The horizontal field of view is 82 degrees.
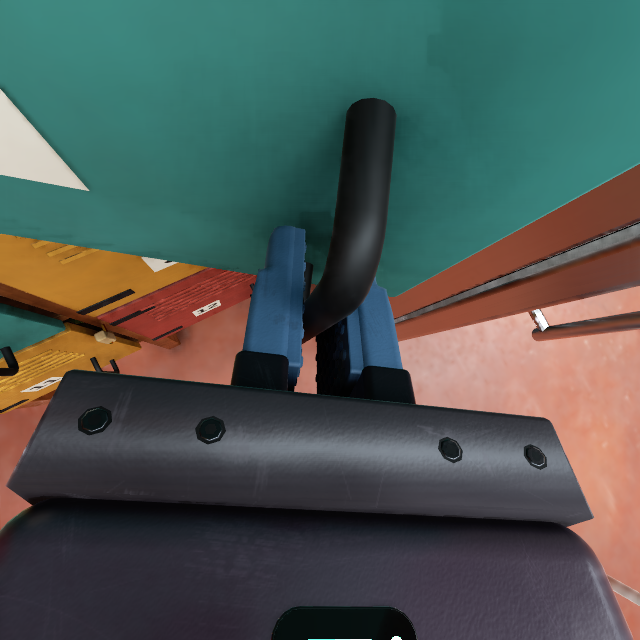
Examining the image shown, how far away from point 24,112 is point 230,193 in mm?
50

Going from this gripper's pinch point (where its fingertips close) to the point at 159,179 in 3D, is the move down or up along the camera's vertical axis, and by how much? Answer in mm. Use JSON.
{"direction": "up", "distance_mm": 25}

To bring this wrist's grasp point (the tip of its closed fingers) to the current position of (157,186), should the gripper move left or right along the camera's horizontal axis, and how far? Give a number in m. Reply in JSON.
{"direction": "left", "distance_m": 0.047}

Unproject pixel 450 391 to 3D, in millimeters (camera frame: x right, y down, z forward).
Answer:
(466, 255, 1307)

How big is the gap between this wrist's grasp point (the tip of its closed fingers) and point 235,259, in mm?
59

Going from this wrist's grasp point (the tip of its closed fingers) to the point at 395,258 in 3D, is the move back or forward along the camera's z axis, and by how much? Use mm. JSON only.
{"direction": "forward", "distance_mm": 19}

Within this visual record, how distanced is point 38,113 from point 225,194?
4.6 cm

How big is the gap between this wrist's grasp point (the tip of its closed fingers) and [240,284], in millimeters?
637

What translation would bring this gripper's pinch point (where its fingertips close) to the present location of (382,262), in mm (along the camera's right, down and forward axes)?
(29, -8, 25)

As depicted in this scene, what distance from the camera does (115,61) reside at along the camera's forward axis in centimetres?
6.7

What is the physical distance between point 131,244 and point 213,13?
0.445 feet

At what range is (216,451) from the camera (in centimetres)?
5.9

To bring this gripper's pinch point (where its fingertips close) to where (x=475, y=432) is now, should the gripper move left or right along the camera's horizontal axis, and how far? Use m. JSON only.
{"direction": "right", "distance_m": 0.033}

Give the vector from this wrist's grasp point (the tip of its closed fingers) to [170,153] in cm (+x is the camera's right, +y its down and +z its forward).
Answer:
(-3.5, -2.7, -3.6)

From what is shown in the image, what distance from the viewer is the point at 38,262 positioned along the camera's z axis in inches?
12.62

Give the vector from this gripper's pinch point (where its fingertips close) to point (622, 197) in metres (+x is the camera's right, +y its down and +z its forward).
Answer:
(0.295, -0.102, 0.223)

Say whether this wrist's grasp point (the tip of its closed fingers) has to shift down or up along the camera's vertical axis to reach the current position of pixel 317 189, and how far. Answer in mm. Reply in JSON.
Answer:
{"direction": "up", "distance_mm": 21}

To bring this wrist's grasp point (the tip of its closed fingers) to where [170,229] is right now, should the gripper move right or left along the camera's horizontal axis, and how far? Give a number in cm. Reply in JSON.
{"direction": "left", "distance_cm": 5.7}

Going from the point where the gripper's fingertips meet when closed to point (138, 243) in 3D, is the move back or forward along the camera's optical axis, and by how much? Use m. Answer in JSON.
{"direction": "forward", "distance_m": 0.038}

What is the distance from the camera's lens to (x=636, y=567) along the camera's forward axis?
1337mm
